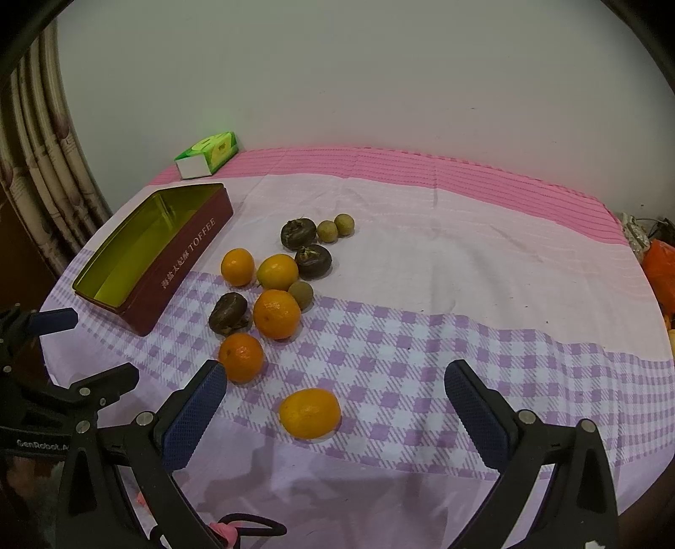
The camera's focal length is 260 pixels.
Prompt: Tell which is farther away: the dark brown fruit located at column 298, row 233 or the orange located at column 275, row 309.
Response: The dark brown fruit

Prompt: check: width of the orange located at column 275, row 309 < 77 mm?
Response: Yes

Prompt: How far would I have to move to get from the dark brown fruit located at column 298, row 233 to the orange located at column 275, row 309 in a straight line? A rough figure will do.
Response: About 11 cm

